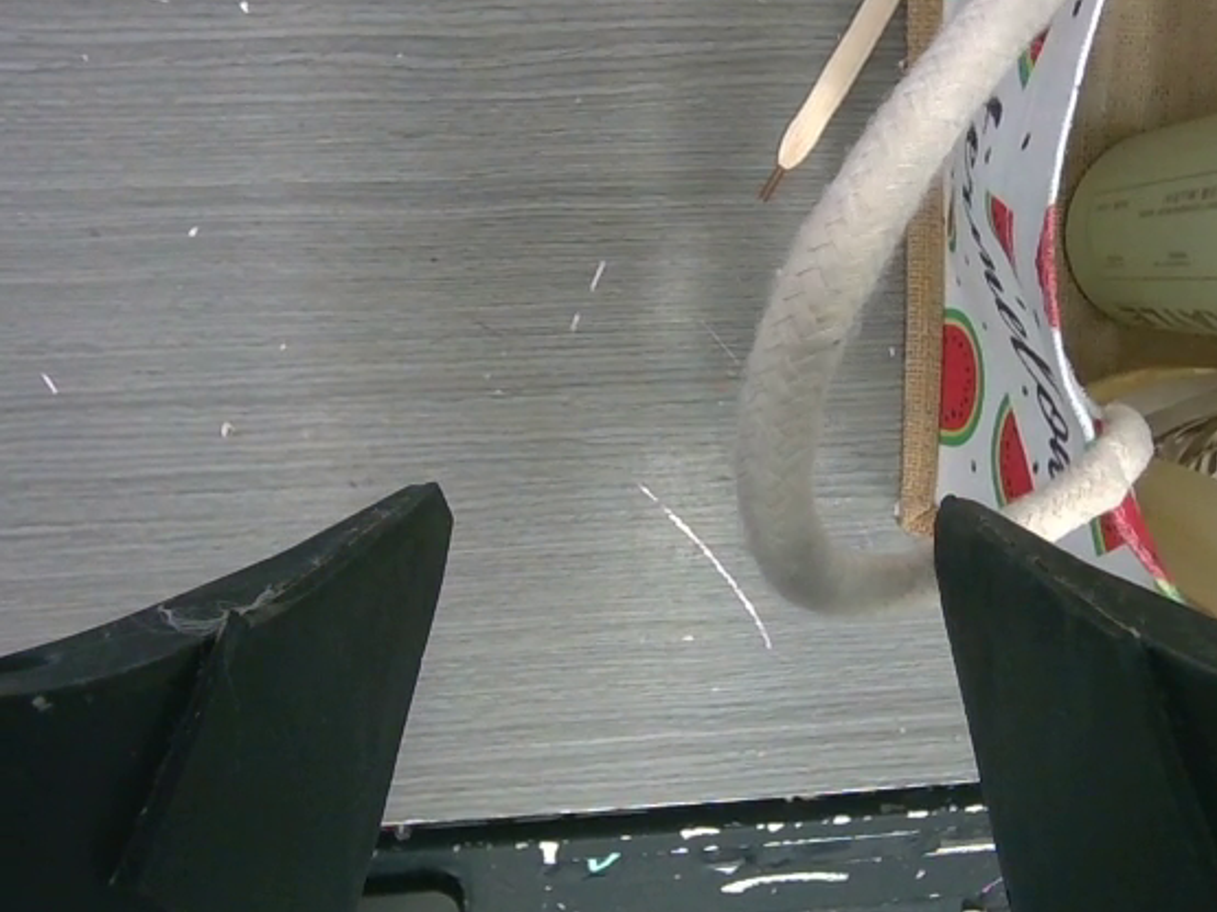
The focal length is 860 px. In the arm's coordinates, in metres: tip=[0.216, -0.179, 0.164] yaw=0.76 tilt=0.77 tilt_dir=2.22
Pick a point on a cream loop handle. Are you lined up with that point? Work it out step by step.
Cream loop handle: at (849, 235)
Where the gripper would land if lowered straight down: (642, 410)
Error right in the picture: about 0.011 m
Error up in the picture: about 0.043 m
Picture right, in the arm's axes = (cos(yaw), sin(yaw)) = (cos(0.76), sin(0.76)) = (0.725, 0.689)
Picture up, in the arm's axes = (-sin(yaw), cos(yaw)) = (-0.689, 0.725)
Move = error right * picture right + error up * picture up = 0.011 * (0.725, 0.689) + 0.043 * (-0.689, 0.725) = (-0.022, 0.039) m
Target = tip + move = (0.216, -0.179) + (-0.022, 0.039) = (0.194, -0.140) m
Distance to move = sqrt((-0.022)^2 + 0.039^2) = 0.045 m
Lined up (within 0.02 m)? 0.045 >= 0.02, so no
